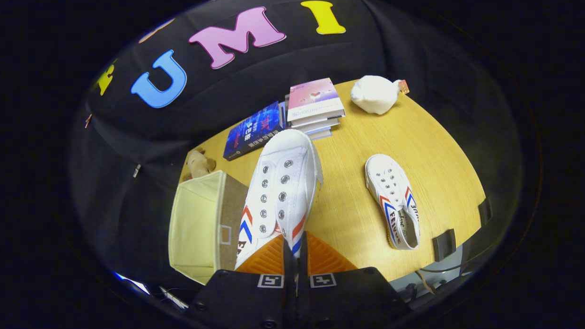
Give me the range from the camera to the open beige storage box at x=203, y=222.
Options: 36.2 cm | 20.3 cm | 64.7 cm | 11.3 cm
36.2 cm

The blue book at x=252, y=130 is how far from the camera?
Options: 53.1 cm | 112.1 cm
53.1 cm

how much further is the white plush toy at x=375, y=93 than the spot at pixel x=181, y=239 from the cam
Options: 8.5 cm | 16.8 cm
8.5 cm

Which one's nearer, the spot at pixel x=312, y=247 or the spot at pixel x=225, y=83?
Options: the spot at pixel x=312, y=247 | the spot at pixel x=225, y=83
the spot at pixel x=312, y=247

